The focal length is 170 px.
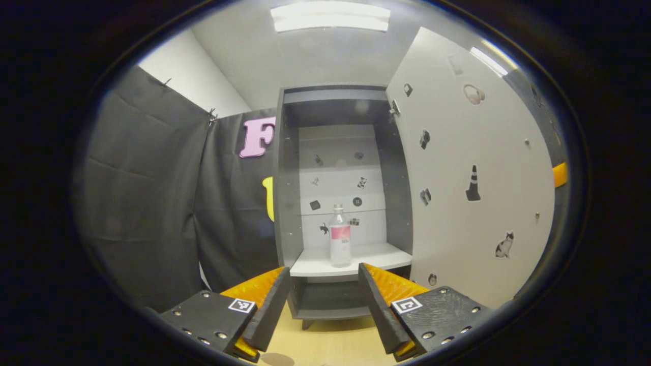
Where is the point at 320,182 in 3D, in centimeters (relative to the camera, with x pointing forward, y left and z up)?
(72.6, 1.8, 1.2)

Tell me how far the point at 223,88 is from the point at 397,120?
2.422 meters

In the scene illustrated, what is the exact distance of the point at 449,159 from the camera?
23.8 cm

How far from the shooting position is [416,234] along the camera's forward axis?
14.60 inches

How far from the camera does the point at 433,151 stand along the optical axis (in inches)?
11.47

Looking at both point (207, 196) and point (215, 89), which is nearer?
point (207, 196)

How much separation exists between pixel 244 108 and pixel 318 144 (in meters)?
2.417

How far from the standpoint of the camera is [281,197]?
1.407 ft

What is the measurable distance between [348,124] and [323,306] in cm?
91.7

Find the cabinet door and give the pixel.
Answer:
[473,172]

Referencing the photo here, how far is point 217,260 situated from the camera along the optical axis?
0.774 meters

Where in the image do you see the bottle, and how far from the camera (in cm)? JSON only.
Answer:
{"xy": [339, 236], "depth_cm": 42.8}

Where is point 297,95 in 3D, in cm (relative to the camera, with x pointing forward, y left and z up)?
(49.9, 9.7, 36.6)

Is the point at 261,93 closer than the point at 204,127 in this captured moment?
No

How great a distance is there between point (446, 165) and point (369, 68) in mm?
2308

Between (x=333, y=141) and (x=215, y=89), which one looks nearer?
(x=333, y=141)

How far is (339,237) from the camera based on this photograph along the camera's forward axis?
0.427 m

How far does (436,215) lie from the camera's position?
0.947ft

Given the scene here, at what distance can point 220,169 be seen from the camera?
3.107 ft
